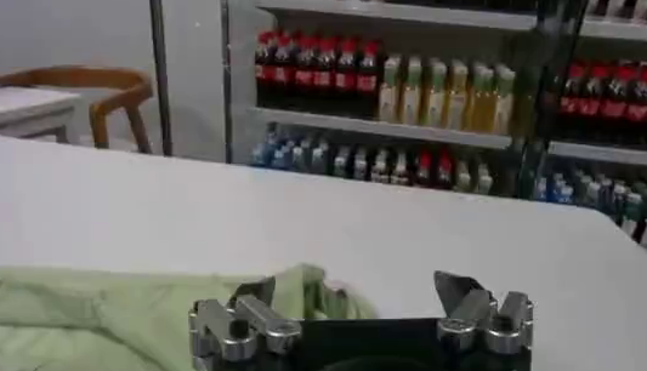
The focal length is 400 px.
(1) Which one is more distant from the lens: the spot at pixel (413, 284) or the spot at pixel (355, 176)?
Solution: The spot at pixel (355, 176)
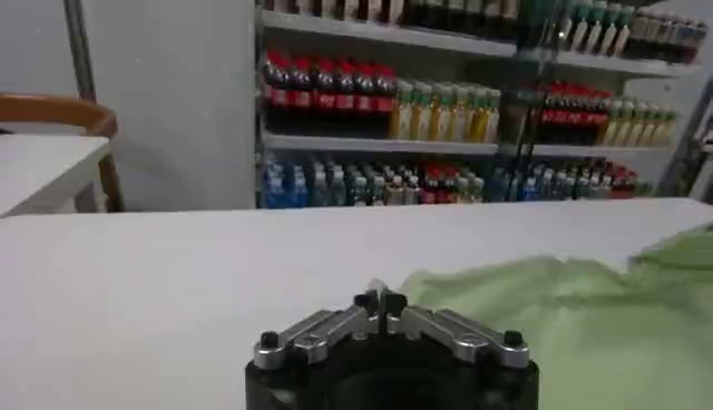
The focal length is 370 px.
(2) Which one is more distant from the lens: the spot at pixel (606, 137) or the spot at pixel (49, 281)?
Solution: The spot at pixel (606, 137)
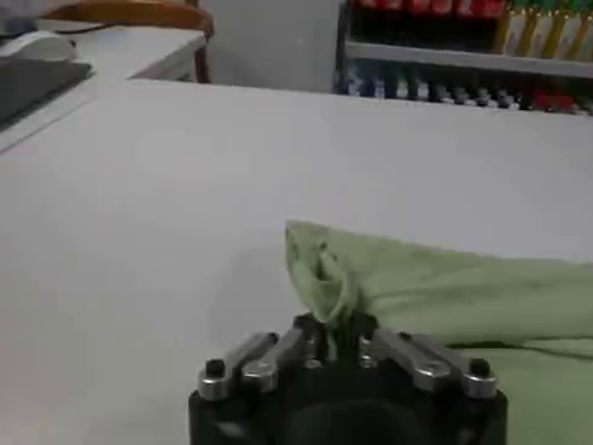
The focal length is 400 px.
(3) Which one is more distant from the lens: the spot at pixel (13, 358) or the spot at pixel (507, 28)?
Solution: The spot at pixel (507, 28)
